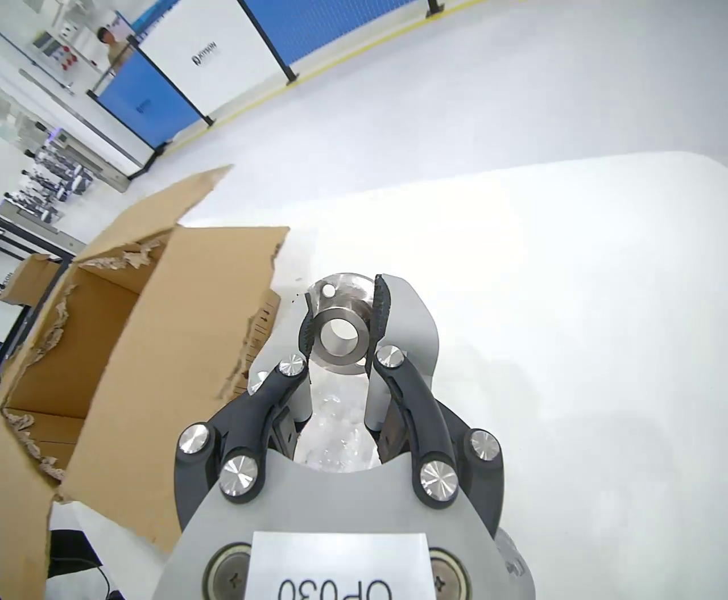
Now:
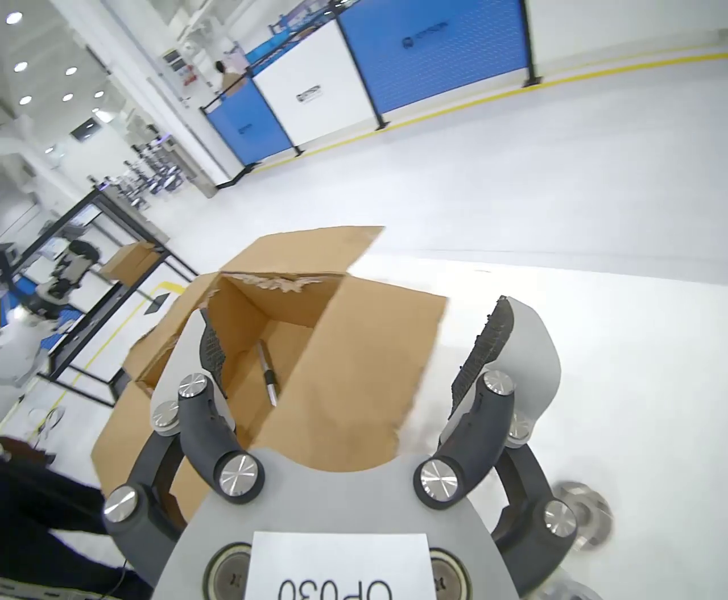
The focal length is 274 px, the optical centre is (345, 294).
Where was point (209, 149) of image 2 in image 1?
[108, 137]
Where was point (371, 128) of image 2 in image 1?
[281, 83]
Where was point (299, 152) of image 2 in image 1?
[210, 122]
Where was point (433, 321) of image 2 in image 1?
[269, 259]
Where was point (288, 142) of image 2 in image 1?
[196, 113]
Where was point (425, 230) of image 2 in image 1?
[353, 183]
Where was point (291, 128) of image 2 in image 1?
[195, 96]
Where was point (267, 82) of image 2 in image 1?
[155, 48]
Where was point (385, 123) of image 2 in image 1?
[295, 75]
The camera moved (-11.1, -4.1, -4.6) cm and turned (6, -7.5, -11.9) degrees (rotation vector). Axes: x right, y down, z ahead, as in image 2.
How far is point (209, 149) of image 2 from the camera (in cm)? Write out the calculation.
In image 1: (108, 137)
Lens distortion: too large to triangulate
Estimated depth ≈ 391.5 cm
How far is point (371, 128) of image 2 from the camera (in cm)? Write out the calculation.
In image 1: (281, 83)
Lens distortion: too large to triangulate
Estimated depth ≈ 302.2 cm
